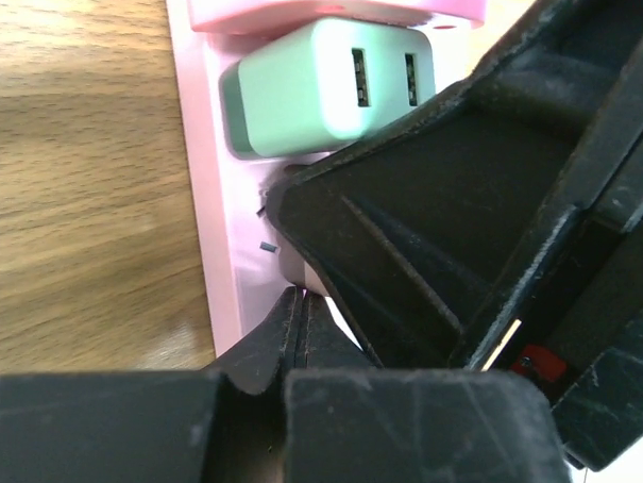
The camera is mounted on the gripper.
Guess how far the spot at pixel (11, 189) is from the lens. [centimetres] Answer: Its depth is about 11.3 centimetres.
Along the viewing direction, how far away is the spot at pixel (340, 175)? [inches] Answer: The camera is 4.0 inches from the spot at pixel (340, 175).
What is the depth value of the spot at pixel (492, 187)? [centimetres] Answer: Estimated at 7.3 centimetres.
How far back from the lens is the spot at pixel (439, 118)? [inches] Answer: That's 3.1 inches.
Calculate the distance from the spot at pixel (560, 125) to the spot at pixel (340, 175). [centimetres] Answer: approx 5.1 centimetres
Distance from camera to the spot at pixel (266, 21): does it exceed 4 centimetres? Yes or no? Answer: Yes
